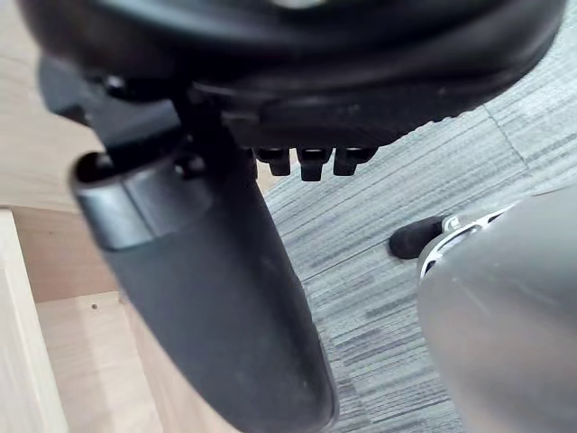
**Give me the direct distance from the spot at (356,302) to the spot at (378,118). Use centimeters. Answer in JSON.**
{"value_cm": 57.1}

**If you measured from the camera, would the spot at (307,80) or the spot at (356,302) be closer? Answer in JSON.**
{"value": "spot at (307,80)"}

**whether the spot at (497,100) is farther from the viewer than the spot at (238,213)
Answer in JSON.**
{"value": true}

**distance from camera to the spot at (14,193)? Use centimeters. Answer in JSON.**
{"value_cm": 27.4}

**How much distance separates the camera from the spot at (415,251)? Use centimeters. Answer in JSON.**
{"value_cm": 53.4}

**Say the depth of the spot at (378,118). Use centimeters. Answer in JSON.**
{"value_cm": 6.0}

